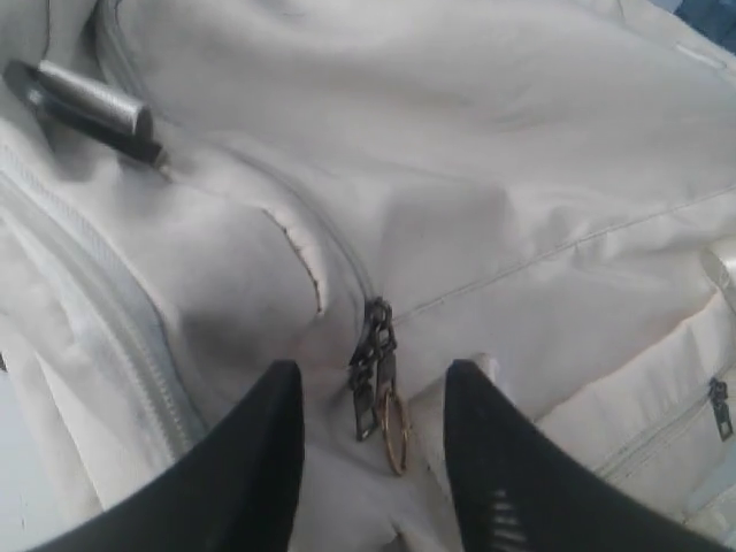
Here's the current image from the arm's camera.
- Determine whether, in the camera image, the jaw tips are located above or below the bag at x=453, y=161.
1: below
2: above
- 1
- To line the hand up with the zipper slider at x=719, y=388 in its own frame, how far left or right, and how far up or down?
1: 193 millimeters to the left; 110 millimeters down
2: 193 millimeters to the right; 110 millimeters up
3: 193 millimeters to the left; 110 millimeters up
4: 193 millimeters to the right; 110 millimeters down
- 4
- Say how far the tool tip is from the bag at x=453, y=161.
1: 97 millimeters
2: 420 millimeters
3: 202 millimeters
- 3
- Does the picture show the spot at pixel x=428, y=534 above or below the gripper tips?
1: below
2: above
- 1
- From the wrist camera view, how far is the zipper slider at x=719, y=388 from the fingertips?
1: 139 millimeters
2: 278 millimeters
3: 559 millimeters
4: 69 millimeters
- 2
